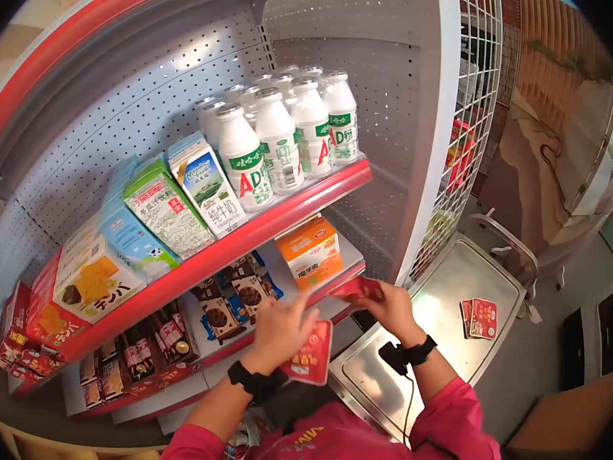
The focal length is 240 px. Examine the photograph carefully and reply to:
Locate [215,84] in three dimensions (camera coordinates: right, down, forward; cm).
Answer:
(-18.8, -31.0, 40.0)

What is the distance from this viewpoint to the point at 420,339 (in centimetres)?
32.4

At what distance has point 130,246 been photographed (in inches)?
8.83

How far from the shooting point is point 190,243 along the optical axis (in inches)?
10.80

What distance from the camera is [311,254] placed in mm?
490

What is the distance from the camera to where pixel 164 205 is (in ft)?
0.733

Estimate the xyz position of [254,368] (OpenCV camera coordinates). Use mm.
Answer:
(-71, 193, 281)

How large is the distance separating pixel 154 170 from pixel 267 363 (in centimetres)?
28.2

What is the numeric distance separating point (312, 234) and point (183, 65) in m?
0.452

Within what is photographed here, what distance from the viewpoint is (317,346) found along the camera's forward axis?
34.1 cm

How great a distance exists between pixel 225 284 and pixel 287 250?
9.56 inches

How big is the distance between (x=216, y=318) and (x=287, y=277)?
212mm

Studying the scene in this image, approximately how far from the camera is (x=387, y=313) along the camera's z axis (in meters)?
0.352

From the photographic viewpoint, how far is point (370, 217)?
68.3 cm

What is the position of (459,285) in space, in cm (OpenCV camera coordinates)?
(53.0, 18.7, 67.2)

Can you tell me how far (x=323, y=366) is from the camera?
0.335m
